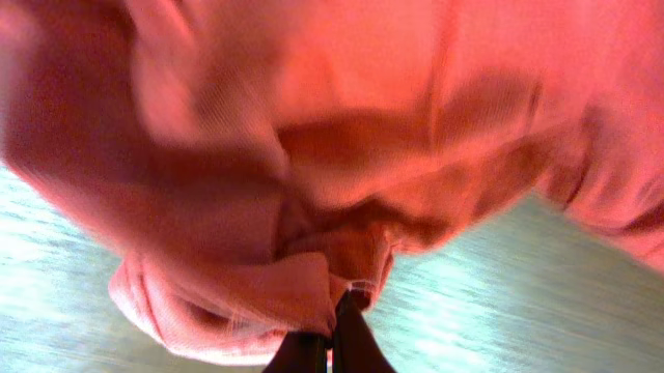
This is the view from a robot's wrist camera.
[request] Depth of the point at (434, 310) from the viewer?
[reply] 14.5cm
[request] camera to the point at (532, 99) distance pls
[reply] 11.4cm
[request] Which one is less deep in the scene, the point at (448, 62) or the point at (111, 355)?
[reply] the point at (448, 62)
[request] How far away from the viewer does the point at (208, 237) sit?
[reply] 11.5cm
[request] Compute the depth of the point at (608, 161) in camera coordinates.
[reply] 12.2cm
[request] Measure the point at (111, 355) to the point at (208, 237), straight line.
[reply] 8.1cm
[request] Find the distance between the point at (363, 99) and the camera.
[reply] 11.2cm
